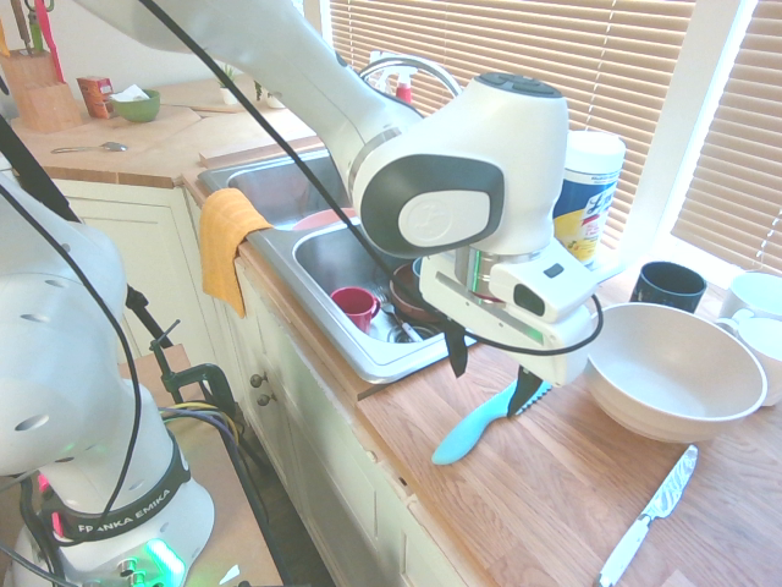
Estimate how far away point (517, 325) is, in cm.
45.6
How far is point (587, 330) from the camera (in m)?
0.422
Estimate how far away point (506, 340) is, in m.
0.473
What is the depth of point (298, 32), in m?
0.365
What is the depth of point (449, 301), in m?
0.524
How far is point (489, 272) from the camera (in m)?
0.420
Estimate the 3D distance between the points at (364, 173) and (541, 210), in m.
0.146
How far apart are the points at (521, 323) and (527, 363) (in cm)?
4.2
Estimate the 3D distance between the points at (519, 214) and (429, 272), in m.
0.163
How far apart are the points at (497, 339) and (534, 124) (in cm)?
21.6
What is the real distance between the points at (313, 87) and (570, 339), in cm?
29.9
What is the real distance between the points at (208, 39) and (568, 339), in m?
0.343
